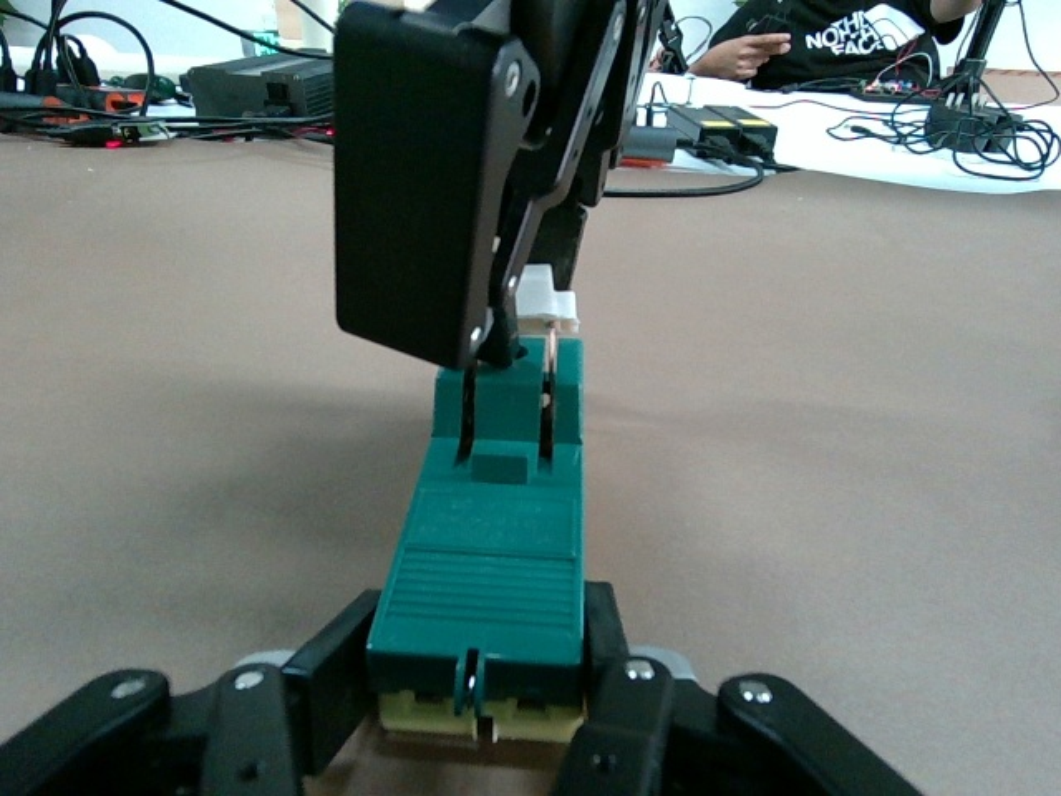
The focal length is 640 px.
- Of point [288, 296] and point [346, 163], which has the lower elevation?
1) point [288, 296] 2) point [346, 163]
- 1
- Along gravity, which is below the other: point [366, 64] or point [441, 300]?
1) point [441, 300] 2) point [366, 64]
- 1
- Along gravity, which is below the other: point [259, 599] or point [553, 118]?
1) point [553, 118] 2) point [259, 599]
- 2
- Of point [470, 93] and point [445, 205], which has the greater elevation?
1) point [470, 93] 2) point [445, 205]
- 1
